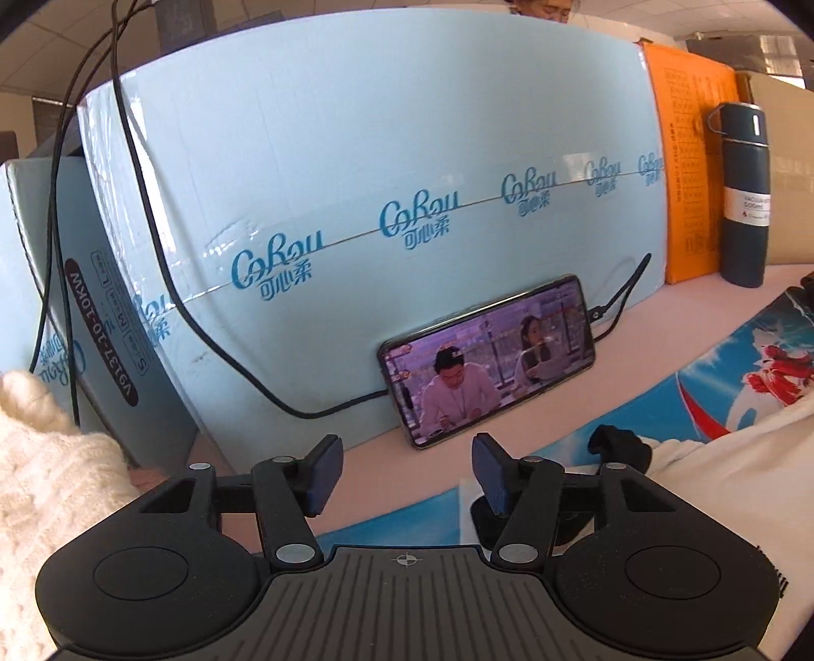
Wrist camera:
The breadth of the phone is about 0.08 m.
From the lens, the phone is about 0.25 m away.
